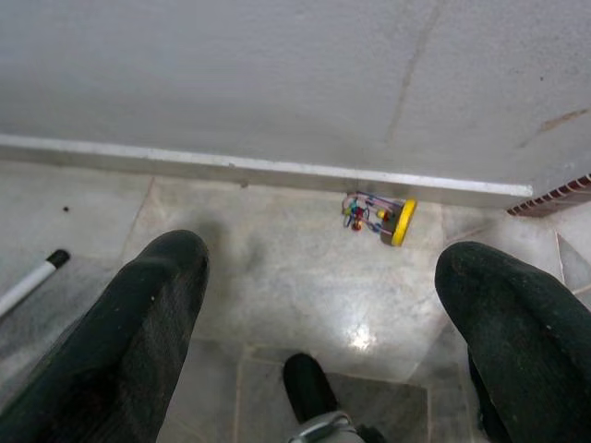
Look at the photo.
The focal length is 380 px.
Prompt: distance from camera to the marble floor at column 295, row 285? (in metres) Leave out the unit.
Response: 0.679

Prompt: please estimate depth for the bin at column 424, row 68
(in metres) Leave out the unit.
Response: no bin in view

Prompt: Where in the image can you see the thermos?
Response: not in frame

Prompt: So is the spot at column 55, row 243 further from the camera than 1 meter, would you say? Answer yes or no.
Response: no

